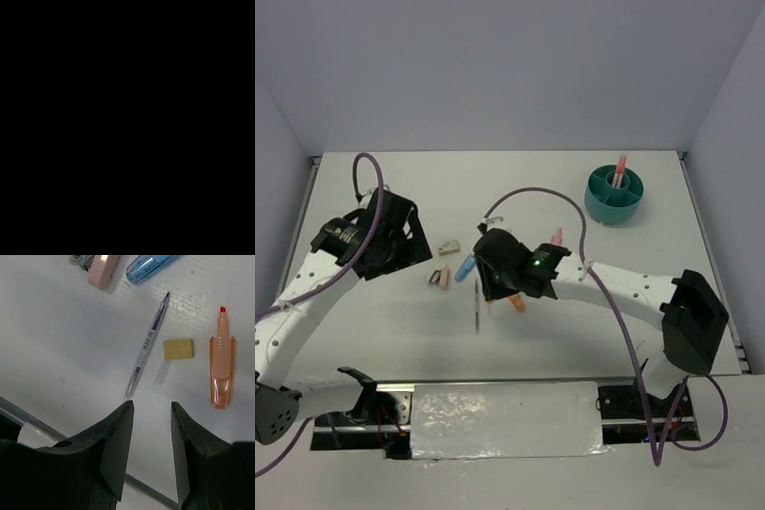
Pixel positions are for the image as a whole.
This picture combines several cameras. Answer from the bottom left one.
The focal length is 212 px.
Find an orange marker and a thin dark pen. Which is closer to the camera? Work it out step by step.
Orange marker: at (222, 359), depth ≈ 23.1 cm
Thin dark pen: at (146, 346), depth ≈ 26.0 cm
Depths: 23.1 < 26.0
Answer: orange marker
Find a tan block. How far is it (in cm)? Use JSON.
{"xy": [177, 349], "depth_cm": 24.1}
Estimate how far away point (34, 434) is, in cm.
32.9
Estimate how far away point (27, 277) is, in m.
0.279
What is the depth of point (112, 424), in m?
0.100
